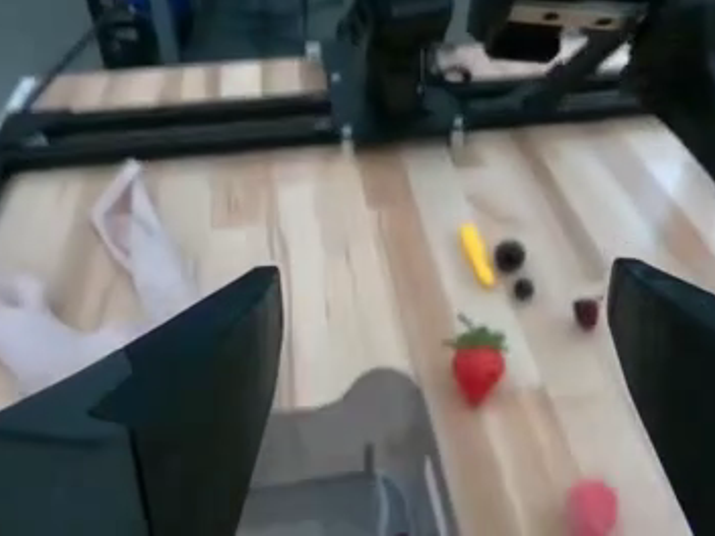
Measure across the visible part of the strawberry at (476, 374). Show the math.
True span ≈ 4.9 cm
Edges: (476, 325), (476, 405)
Apparent span = 405 - 325 = 80 px
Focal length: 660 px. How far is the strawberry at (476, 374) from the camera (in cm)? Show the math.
Depth = focal length · true span / apparent span = 660 · 4.9 / 80 = 40.4 cm
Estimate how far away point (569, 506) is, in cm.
35.6
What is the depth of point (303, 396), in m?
0.411
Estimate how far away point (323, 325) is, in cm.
45.9
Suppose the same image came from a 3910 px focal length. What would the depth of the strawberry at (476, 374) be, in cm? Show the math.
Depth = focal length · true span / apparent span = 3910 · 4.9 / 80 = 239.5 cm
